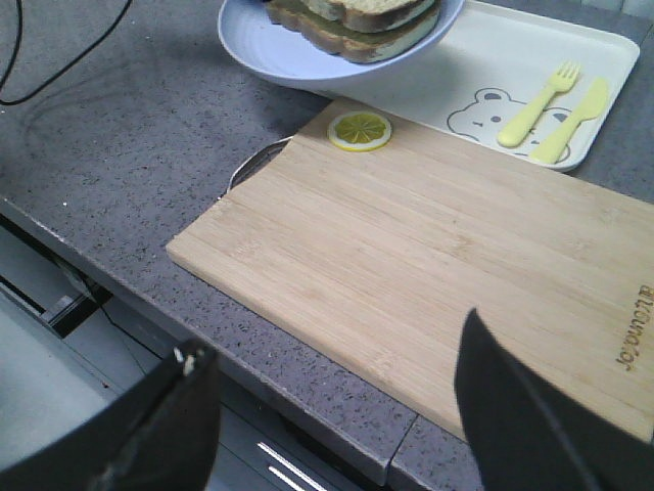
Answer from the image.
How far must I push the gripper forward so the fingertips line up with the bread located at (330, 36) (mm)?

381 mm.

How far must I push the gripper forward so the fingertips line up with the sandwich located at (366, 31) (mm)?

363 mm.

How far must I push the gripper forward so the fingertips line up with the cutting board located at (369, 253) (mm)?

242 mm.

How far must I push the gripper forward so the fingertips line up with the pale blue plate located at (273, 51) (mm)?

408 mm.

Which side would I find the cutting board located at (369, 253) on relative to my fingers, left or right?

Right.

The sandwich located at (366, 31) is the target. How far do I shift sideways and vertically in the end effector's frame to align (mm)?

Right: 30 mm; up: 81 mm.

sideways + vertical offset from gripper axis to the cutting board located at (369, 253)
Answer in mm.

Right: 28 mm; down: 71 mm.

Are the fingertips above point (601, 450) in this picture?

Yes.

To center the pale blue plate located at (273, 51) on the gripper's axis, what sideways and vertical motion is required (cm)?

Left: 5.4 cm; up: 6.4 cm.

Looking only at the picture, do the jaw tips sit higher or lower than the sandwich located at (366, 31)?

Lower.

